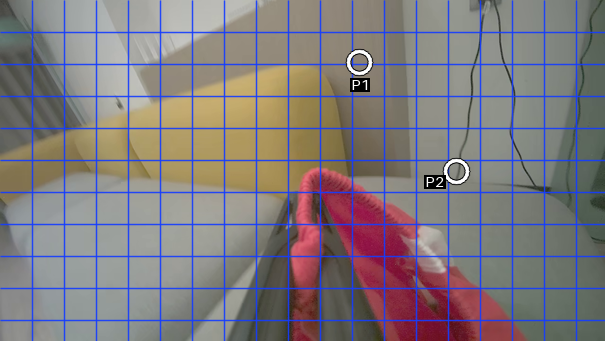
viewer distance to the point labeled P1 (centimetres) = 74
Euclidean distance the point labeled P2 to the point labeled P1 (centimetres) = 66
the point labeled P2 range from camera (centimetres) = 101
